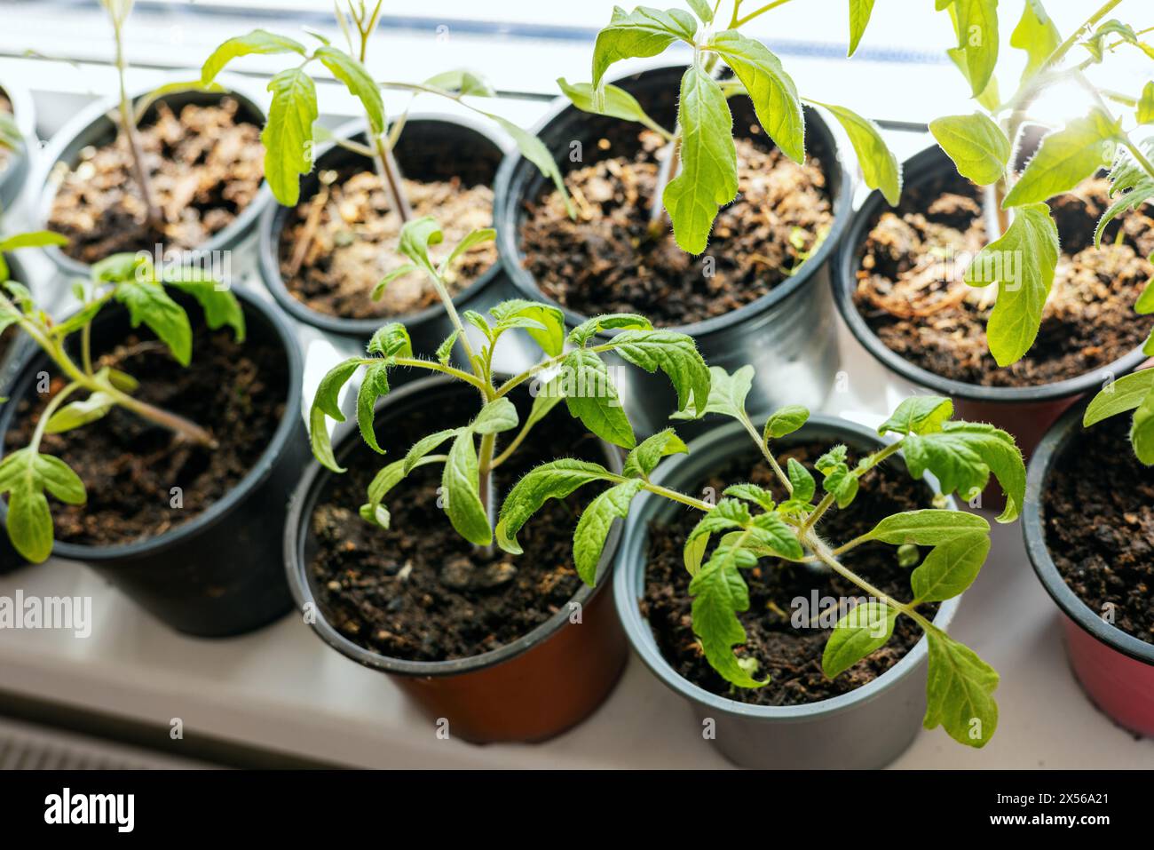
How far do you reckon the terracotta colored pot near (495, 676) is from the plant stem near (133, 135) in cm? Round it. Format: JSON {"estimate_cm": 24}
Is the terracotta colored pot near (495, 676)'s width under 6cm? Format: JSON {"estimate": false}
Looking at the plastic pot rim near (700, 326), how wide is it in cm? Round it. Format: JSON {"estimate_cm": 11}
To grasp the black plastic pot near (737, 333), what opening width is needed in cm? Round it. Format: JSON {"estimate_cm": 11}
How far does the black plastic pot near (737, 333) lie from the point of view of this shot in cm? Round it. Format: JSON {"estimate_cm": 52}
